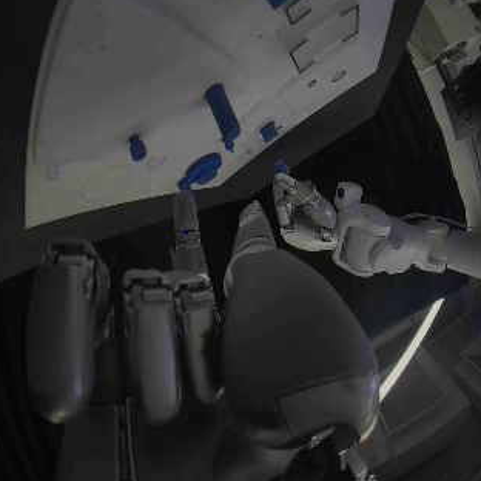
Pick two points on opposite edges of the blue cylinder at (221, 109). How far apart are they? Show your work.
Physical span ≈ 4.0 cm
Endpoints: (212, 87), (234, 140)
Apparent span = √((234 − 212)² + (140 − 87)²) = 57 px
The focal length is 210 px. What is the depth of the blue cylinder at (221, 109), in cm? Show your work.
Distance from the camera = focal length × physical span / apparent span = 210 × 4.0 / 57 = 14.7 cm
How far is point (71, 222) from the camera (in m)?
0.226
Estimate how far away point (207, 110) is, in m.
0.174
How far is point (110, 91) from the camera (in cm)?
9.6
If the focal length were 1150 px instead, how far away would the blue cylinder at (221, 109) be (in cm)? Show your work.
Distance from the camera = focal length × physical span / apparent span = 1150 × 4.0 / 57 = 80.7 cm
